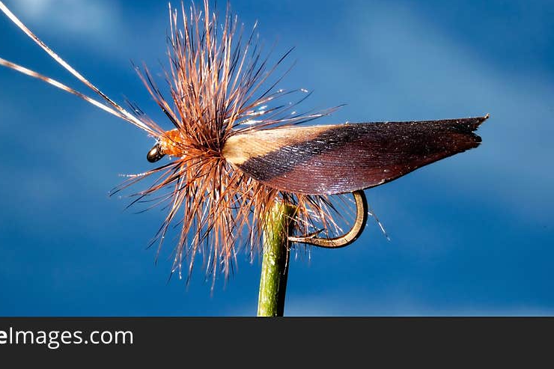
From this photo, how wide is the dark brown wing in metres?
0.003 metres wide.

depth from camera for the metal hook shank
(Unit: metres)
The depth is 0.056 metres.

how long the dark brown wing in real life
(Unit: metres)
It measures roughly 0.013 metres.

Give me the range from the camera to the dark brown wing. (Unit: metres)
0.050 metres.

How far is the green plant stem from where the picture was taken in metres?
Depth: 0.058 metres.

